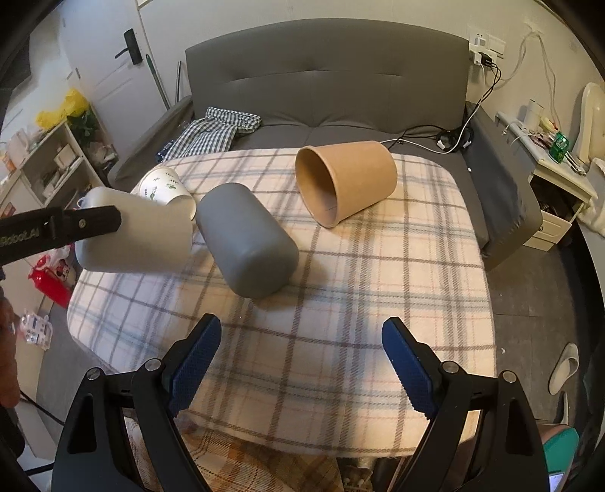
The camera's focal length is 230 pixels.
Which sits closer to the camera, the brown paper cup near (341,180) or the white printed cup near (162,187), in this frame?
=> brown paper cup
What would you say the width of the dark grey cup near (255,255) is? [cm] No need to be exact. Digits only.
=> 6
